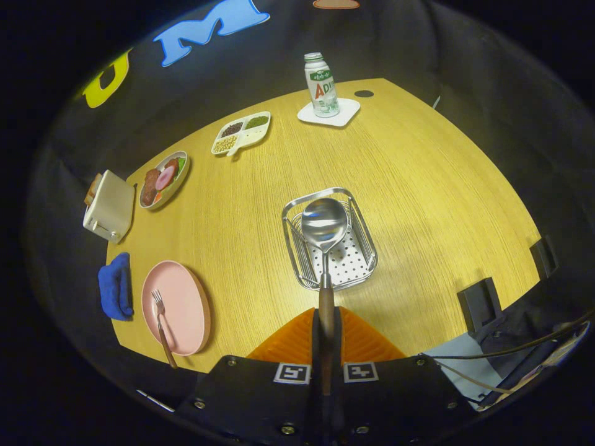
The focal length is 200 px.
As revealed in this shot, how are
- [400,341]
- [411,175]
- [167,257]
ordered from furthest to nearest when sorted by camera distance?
1. [167,257]
2. [411,175]
3. [400,341]

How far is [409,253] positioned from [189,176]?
48.4 cm

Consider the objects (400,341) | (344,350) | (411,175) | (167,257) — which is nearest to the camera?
(344,350)

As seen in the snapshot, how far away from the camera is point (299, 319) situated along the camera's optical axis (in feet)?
0.398

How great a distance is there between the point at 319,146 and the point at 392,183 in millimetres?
148

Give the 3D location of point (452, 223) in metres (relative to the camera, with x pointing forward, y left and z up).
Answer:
(0.214, -0.210, 0.001)

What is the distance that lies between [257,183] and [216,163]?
0.147 meters

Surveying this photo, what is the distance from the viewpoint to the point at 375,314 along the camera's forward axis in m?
0.208

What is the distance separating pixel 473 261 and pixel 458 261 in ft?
0.086

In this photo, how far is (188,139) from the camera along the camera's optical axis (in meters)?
0.540

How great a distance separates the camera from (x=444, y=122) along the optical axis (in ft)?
0.884

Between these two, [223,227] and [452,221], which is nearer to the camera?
[452,221]

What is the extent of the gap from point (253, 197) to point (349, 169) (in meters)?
0.165

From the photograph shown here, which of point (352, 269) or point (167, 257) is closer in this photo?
point (352, 269)

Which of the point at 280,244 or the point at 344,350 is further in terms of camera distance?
the point at 280,244

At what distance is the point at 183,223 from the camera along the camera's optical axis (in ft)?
1.197

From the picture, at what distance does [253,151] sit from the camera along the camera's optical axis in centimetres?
37.6

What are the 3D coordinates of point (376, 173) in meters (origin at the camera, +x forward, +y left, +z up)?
(0.275, -0.116, 0.086)

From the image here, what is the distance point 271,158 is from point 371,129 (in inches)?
7.59

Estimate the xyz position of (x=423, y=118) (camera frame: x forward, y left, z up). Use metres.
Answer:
(0.286, -0.240, 0.247)

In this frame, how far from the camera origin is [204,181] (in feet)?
1.274

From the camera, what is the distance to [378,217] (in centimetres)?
25.2

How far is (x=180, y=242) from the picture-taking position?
0.351m
